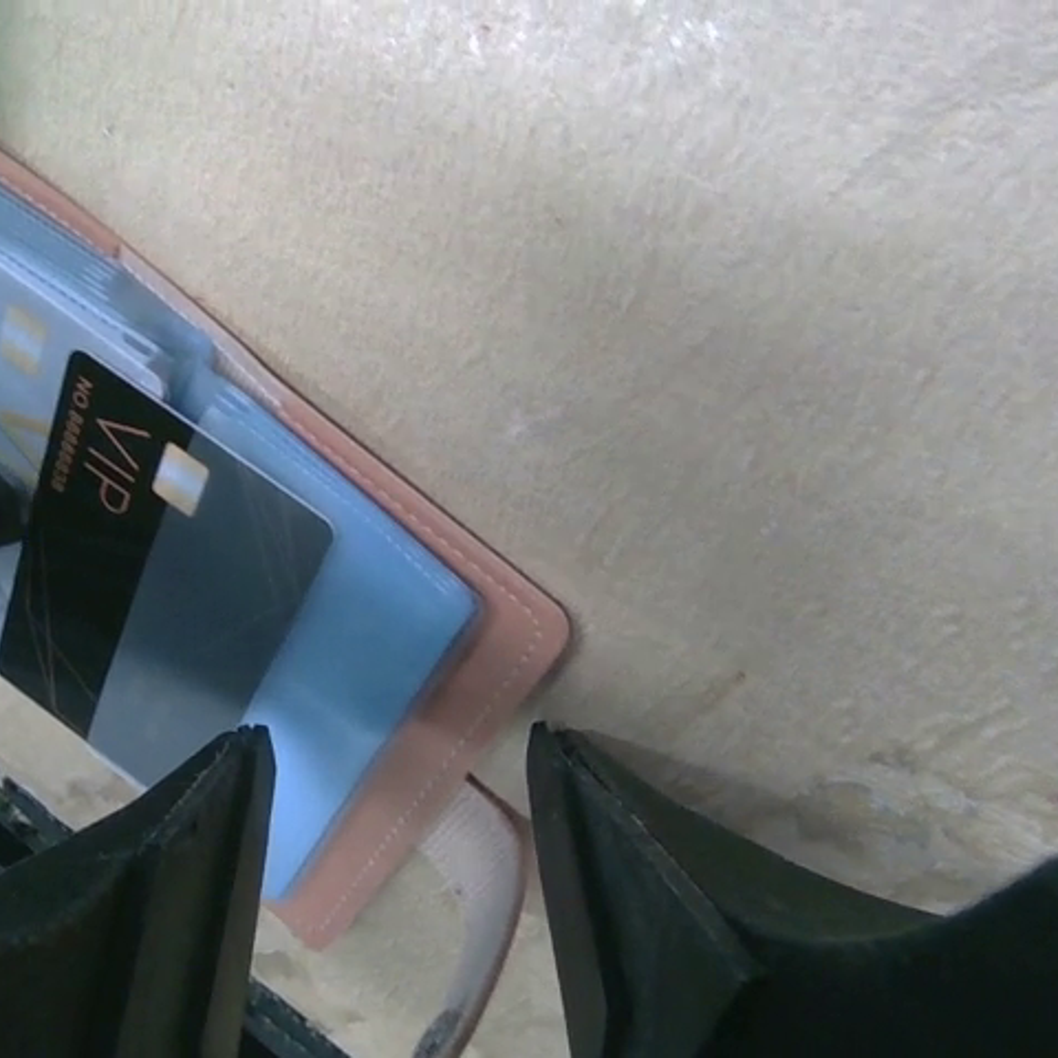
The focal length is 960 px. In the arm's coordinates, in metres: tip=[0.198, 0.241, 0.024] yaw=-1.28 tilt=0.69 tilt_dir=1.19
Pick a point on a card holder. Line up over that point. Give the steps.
Card holder: pixel (512, 640)
Where the gripper would land: (429, 690)
Error right in the image ~ 0.010 m
Error up in the image ~ 0.009 m
Image right, in the arm's axes = (cos(yaw), sin(yaw)) = (cos(-1.28), sin(-1.28)) = (0.287, -0.958)
Image up, in the arm's axes = (-sin(yaw), cos(yaw)) = (0.958, 0.287)
Move = error right * image right + error up * image up = 0.010 * (0.287, -0.958) + 0.009 * (0.958, 0.287) = (0.011, -0.007) m
Goal = tip + move = (0.198, 0.241) + (0.011, -0.007) = (0.209, 0.234) m
Distance to move = sqrt(0.011**2 + (-0.007)**2) = 0.013 m
Lined up before moving (within 0.02 m)? 0.013 < 0.02, so yes
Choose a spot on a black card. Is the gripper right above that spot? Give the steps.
Black card: pixel (175, 549)
Where the gripper would land: (429, 690)
Error right in the image ~ -0.049 m
Error up in the image ~ 0.016 m
Image right, in the arm's axes = (cos(yaw), sin(yaw)) = (cos(-1.28), sin(-1.28)) = (0.287, -0.958)
Image up, in the arm's axes = (-sin(yaw), cos(yaw)) = (0.958, 0.287)
Move = error right * image right + error up * image up = -0.049 * (0.287, -0.958) + 0.016 * (0.958, 0.287) = (0.001, 0.052) m
Goal = tip + move = (0.198, 0.241) + (0.001, 0.052) = (0.199, 0.293) m
Distance to move = sqrt(0.001**2 + 0.052**2) = 0.052 m
Lined up (within 0.02 m)? 0.052 >= 0.02, so no
